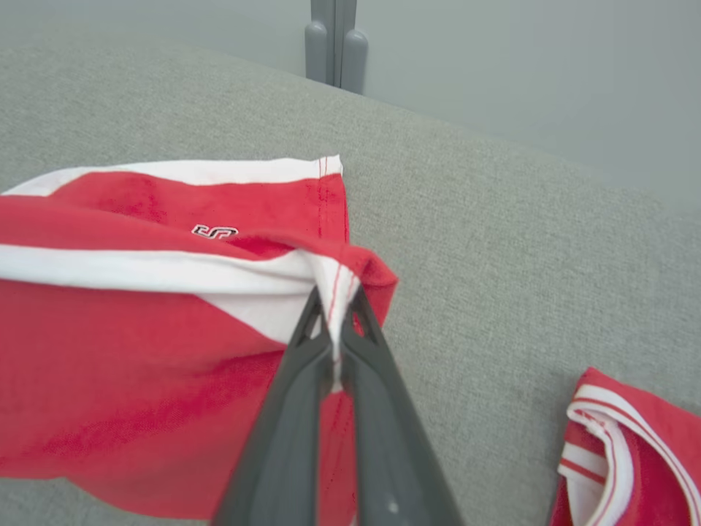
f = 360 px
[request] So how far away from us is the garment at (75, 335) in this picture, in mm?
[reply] 147 millimetres.
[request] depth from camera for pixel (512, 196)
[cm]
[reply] 28.3 centimetres.
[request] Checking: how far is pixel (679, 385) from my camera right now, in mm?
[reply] 228 millimetres.
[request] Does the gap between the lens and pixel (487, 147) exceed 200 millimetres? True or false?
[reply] True.
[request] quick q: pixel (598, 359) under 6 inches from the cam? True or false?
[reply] False.
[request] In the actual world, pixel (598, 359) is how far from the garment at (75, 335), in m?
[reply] 0.284 metres.
